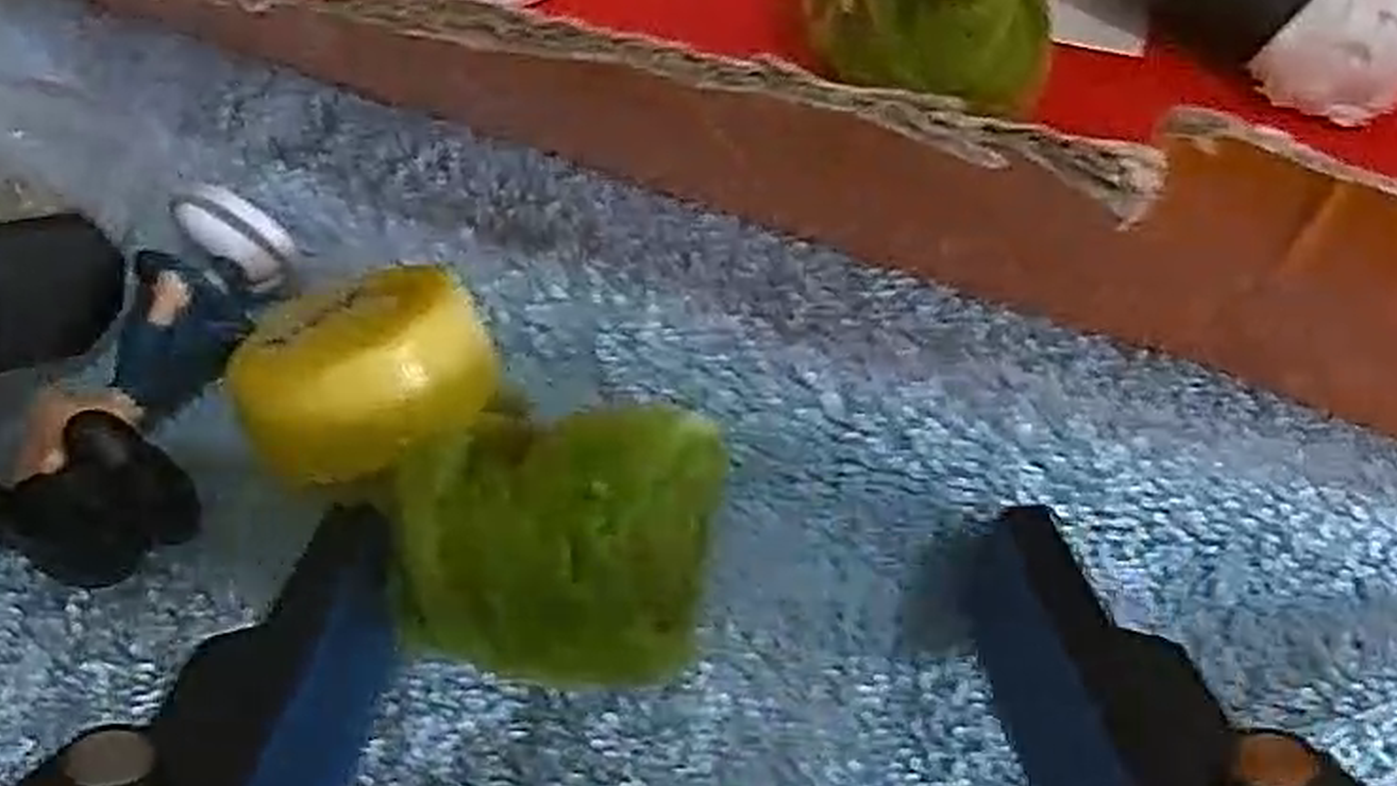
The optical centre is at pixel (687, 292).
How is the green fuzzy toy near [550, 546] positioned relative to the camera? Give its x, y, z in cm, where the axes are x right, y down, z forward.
[-1.1, 2.7, 10.3]
